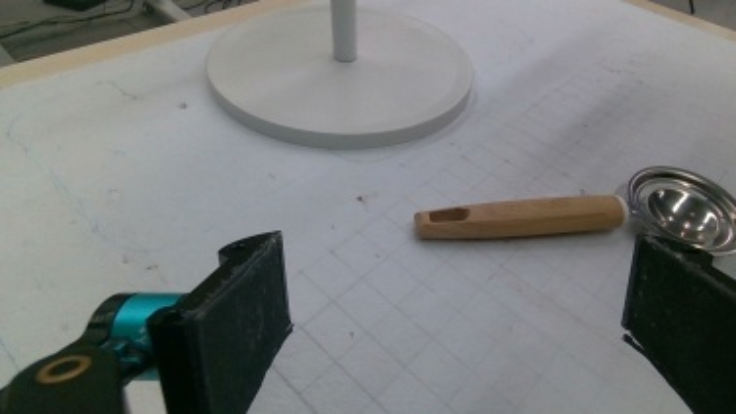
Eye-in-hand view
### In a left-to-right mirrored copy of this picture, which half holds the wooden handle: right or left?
left

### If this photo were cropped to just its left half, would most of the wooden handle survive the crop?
no

